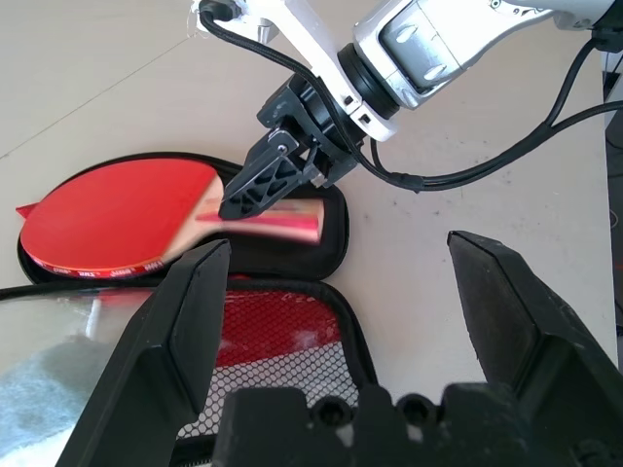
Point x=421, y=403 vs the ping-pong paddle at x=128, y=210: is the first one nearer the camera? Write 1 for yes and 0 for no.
1
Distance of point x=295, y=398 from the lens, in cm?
6.4 centimetres.
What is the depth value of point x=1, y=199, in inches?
Its depth is about 13.1 inches.
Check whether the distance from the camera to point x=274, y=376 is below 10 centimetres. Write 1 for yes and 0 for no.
0
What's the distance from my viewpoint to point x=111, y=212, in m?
Somewhere near 0.301 metres.
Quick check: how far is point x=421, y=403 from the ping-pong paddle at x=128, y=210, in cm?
They're about 29.5 centimetres apart.
